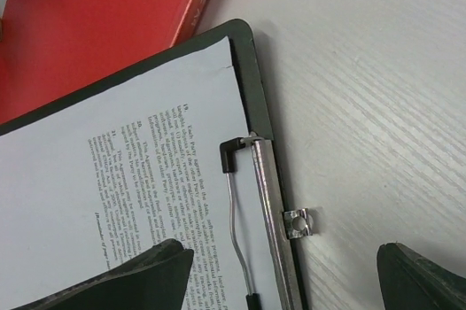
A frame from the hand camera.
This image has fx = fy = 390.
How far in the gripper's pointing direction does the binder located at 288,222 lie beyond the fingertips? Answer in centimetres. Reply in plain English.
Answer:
To be level with the binder located at 288,222, the gripper must still advance 3.5 centimetres.
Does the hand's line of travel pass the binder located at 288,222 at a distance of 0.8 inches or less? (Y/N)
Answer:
N
